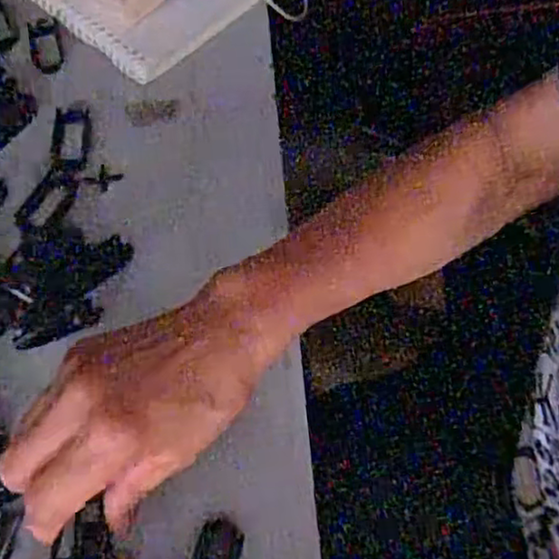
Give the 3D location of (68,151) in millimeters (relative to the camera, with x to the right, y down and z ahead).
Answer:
(-142, -86, 435)

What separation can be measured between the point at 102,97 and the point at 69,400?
24.8cm

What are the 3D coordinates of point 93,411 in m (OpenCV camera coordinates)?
(-0.079, 0.055, 0.287)

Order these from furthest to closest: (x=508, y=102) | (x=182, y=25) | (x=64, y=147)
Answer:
(x=182, y=25)
(x=64, y=147)
(x=508, y=102)

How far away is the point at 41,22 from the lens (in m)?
0.483

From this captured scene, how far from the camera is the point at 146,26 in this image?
0.472m

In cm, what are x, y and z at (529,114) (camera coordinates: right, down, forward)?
(13.6, -9.2, 36.8)

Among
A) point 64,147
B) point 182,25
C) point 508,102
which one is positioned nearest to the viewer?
point 508,102

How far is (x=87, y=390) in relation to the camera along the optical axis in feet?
0.950

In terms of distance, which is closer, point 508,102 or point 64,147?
point 508,102

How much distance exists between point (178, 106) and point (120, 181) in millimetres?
74

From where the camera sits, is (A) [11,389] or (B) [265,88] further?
(B) [265,88]

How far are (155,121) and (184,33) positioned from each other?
0.077 metres

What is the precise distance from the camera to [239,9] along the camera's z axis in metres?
0.499

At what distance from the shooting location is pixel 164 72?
47.3cm

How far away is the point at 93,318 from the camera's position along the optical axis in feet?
1.287

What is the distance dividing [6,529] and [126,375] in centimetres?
11.6

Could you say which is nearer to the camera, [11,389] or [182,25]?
[11,389]

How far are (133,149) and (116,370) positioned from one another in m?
0.199

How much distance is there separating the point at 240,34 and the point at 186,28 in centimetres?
4.2

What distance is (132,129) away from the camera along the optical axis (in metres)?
0.452

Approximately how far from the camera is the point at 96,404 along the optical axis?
28.9 cm

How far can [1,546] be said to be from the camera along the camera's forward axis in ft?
1.115
